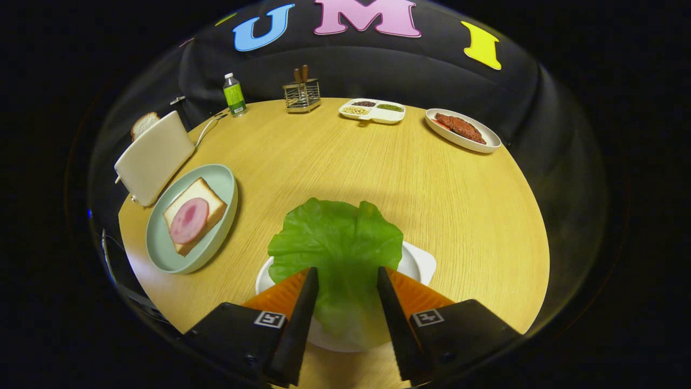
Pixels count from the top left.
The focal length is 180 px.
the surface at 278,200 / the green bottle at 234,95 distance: 54.4 centimeters
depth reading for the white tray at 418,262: 14.5 centimeters
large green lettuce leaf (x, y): 337,237
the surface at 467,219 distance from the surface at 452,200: 3.6 centimeters
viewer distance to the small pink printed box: small pink printed box not visible
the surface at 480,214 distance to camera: 19.0 centimeters
